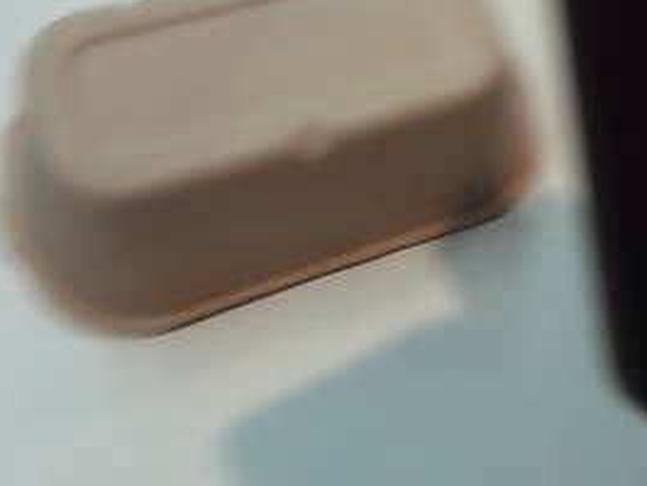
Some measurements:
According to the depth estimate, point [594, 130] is 6.3 inches from the camera.
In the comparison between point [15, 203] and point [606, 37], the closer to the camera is point [606, 37].
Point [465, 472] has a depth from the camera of 13.8 inches.
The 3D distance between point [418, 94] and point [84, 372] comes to 5.5 inches.
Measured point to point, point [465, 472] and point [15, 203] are 7.2 inches apart.
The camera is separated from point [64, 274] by 15.4 inches.
